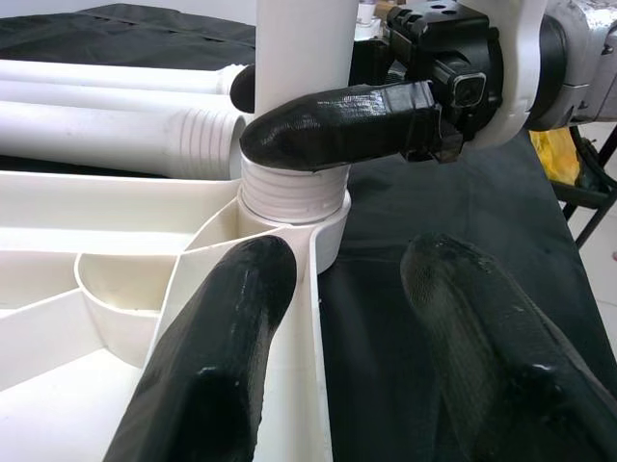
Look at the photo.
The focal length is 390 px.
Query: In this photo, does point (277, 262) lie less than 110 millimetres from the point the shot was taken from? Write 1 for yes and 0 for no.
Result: 1
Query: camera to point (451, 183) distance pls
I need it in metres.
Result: Roughly 0.326 metres
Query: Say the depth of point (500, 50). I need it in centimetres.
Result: Roughly 14.1 centimetres
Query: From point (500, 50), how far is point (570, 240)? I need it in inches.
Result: Roughly 7.5 inches
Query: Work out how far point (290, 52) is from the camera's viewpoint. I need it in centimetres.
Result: Roughly 14.4 centimetres
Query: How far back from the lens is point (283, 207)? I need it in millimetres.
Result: Roughly 185 millimetres
